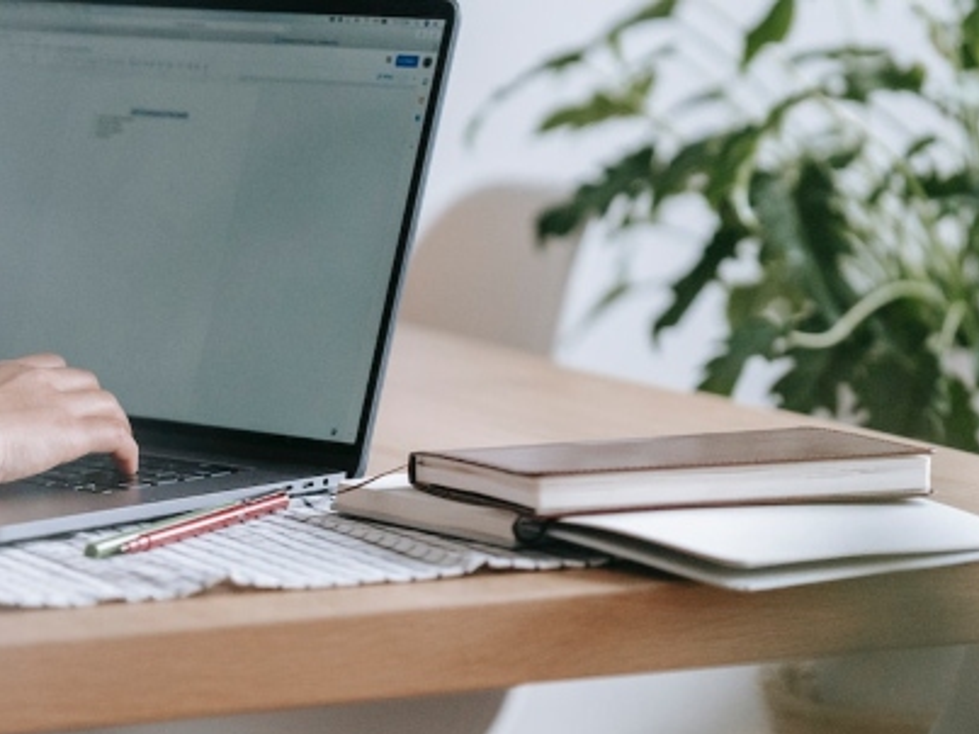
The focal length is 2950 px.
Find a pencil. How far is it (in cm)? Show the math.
Pixel: (190, 526)
Opposite edges: (86, 552), (290, 497)
Size in the image = √((290 - 86)² + (552 - 497)²) = 211 px
Physical size ≈ 8.8 cm
Distance from the camera = focal length · physical size / size in the image = 2950 · 8.8 / 211 = 123.0 cm
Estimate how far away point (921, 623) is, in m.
1.216
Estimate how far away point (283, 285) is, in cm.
143.4
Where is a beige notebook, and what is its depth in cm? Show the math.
Pixel: (681, 470)
Opposite edges: (409, 475), (929, 465)
Size in the image = √((929 - 409)² + (475 - 465)²) = 520 px
Physical size ≈ 21.6 cm
Distance from the camera = focal length · physical size / size in the image = 2950 · 21.6 / 520 = 122.5 cm
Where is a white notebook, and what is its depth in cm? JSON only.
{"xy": [798, 538], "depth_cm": 117.9}
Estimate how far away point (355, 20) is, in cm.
145.1
